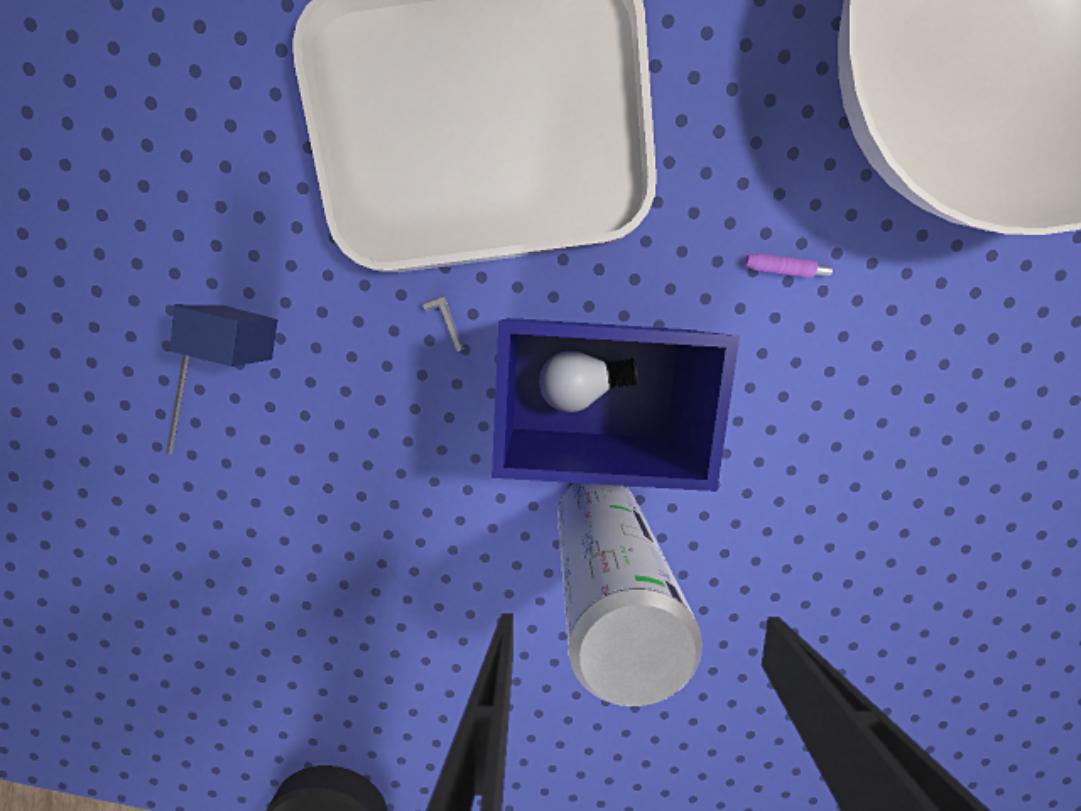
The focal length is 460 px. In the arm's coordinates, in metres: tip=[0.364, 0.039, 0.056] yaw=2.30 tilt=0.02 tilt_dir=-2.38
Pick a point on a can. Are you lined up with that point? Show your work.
Can: pixel (622, 600)
Going straight down, the gripper lands at: (590, 477)
Offset right in the image ≈ 0.007 m
Offset up in the image ≈ -0.029 m
Image right, in the arm's axes = (cos(yaw), sin(yaw)) = (cos(2.30), sin(2.30)) = (-0.666, 0.746)
Image up, in the arm's axes = (-sin(yaw), cos(yaw)) = (-0.746, -0.666)
Move = offset right × image right + offset up × image up = 0.007 × (-0.666, 0.746) + (-0.029) × (-0.746, -0.666) = (0.017, 0.025) m
Target = tip + move = (0.364, 0.039) + (0.017, 0.025) = (0.381, 0.064) m
Length of the move = √(0.017² + 0.025²) = 0.030 m
Lined up (within 0.02 m)? 0.030 ≥ 0.02, so no
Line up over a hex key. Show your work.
Hex key: pixel (446, 318)
Going straight down, the gripper lands at: (590, 477)
Offset right in the image ≈ -0.082 m
Offset up in the image ≈ 0.073 m
Image right, in the arm's axes = (cos(yaw), sin(yaw)) = (cos(2.30), sin(2.30)) = (-0.666, 0.746)
Image up, in the arm's axes = (-sin(yaw), cos(yaw)) = (-0.746, -0.666)
Move = offset right × image right + offset up × image up = -0.082 × (-0.666, 0.746) + 0.073 × (-0.746, -0.666) = (0.000, -0.110) m
Target = tip + move = (0.364, 0.039) + (0.000, -0.110) = (0.364, -0.071) m
Length of the move = √(0.000² + (-0.110)²) = 0.110 m
Lined up already (within 0.02 m)? 0.110 ≥ 0.02, so no
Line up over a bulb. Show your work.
Bulb: pixel (581, 379)
Going straight down, the gripper lands at: (590, 477)
Offset right in the image ≈ -0.002 m
Offset up in the image ≈ 0.042 m
Image right, in the arm's axes = (cos(yaw), sin(yaw)) = (cos(2.30), sin(2.30)) = (-0.666, 0.746)
Image up, in the arm's axes = (-sin(yaw), cos(yaw)) = (-0.746, -0.666)
Move = offset right × image right + offset up × image up = -0.002 × (-0.666, 0.746) + 0.042 × (-0.746, -0.666) = (-0.030, -0.029) m
Target = tip + move = (0.364, 0.039) + (-0.030, -0.029) = (0.334, 0.010) m
Length of the move = √((-0.030)² + (-0.029)²) = 0.042 m
Lined up already (within 0.02 m)? 0.042 ≥ 0.02, so no
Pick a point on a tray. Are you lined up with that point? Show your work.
Tray: pixel (477, 125)
Going straight down, the gripper lands at: (590, 477)
Offset right in the image ≈ -0.063 m
Offset up in the image ≈ 0.181 m
Image right, in the arm's axes = (cos(yaw), sin(yaw)) = (cos(2.30), sin(2.30)) = (-0.666, 0.746)
Image up, in the arm's axes = (-sin(yaw), cos(yaw)) = (-0.746, -0.666)
Move = offset right × image right + offset up × image up = -0.063 × (-0.666, 0.746) + 0.181 × (-0.746, -0.666) = (-0.093, -0.168) m
Target = tip + move = (0.364, 0.039) + (-0.093, -0.168) = (0.271, -0.129) m
Length of the move = √((-0.093)² + (-0.168)²) = 0.192 m
Lined up (within 0.02 m)? 0.192 ≥ 0.02, so no
